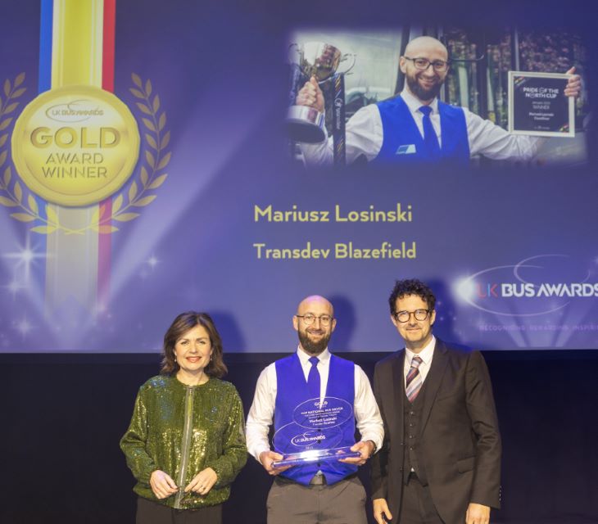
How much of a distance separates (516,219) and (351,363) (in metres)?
1.73

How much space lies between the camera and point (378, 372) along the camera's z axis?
266 cm

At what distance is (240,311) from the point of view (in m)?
3.75

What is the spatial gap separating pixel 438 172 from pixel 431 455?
76.4 inches

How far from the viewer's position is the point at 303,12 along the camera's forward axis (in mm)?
3936

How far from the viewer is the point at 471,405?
2.47m

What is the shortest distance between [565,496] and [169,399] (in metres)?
2.74

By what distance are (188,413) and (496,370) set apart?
2.21 meters

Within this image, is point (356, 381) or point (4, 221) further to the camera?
point (4, 221)

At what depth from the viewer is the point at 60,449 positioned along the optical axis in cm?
386

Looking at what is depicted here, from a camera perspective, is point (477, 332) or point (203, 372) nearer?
point (203, 372)

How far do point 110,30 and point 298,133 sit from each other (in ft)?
4.20

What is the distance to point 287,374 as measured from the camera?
103 inches

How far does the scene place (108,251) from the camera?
3758mm

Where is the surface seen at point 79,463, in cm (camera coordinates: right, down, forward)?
(-130, 120, 387)

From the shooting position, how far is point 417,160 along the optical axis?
3863 mm

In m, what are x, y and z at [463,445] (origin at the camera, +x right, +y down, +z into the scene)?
(0.62, 0.70, 2.47)

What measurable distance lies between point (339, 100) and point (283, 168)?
1.71 feet

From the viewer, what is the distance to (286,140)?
152 inches

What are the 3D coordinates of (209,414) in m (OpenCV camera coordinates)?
(-0.34, 0.58, 2.46)

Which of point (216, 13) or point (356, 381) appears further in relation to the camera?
point (216, 13)
